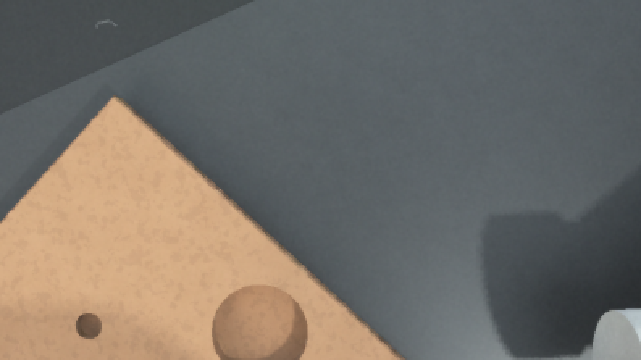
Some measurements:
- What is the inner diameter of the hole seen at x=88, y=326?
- approximately 0.6cm
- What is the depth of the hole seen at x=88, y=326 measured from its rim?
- approximately 0.4cm
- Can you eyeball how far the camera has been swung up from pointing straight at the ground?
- approximately 1°
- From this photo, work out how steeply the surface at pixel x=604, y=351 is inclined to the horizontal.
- approximately 90°
